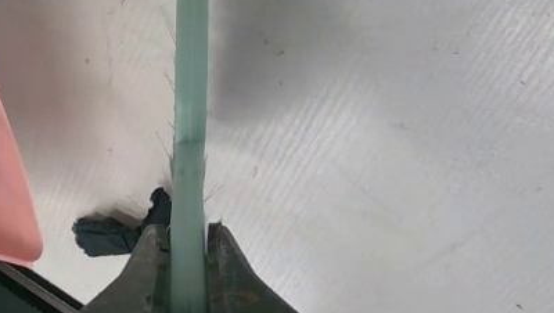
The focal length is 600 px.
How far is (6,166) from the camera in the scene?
27.9 cm

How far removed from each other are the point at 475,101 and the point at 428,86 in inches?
0.87

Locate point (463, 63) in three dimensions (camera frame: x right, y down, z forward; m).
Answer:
(0.083, -0.043, 0.286)

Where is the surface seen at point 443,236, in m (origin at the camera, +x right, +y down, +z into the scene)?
(0.084, 0.041, 0.324)

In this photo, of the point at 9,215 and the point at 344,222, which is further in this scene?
the point at 344,222

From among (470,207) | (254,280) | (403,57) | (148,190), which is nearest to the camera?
(254,280)

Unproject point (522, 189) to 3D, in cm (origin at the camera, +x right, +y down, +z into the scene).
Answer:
(11.6, 1.5, 30.4)

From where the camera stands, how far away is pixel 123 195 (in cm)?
36.5

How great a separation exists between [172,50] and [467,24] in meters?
0.15

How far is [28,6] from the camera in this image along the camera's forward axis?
328 millimetres

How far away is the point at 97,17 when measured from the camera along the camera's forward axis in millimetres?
320

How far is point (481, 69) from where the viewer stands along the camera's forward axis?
0.29 meters

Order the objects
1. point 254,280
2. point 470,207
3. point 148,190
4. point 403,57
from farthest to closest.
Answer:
point 148,190
point 470,207
point 403,57
point 254,280

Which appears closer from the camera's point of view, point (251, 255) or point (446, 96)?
point (446, 96)

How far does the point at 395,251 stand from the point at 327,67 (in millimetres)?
108

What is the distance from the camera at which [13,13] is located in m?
0.33

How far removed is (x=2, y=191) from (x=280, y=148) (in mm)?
148

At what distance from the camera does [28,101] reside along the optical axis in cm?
35.4

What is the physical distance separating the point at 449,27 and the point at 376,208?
100mm

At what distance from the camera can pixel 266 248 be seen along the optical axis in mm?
354

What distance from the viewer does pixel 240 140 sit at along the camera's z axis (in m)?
0.33

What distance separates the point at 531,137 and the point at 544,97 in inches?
0.77

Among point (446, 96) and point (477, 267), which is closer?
point (446, 96)
